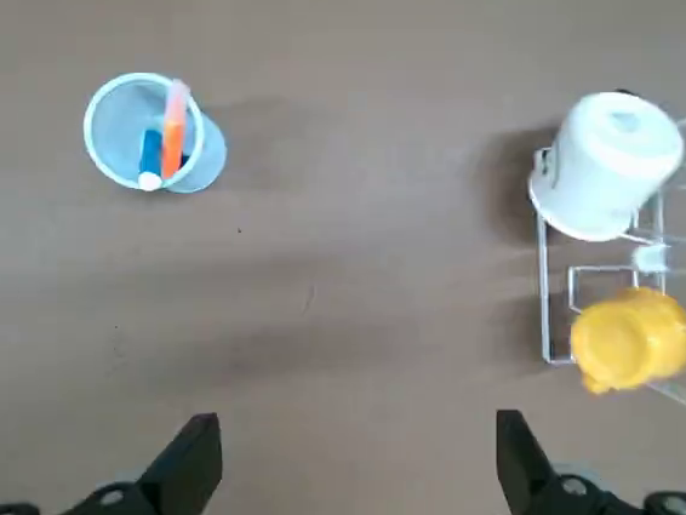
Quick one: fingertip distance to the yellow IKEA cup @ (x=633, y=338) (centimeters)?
~26.7 centimeters
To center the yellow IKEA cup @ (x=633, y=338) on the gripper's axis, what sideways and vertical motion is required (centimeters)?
18.8 centimeters right, 3.3 centimeters down
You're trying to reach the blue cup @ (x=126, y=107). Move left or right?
left
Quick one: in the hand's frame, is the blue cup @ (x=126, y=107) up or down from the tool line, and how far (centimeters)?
14.5 centimeters up
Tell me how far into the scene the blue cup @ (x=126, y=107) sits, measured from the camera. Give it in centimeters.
~38.5 centimeters
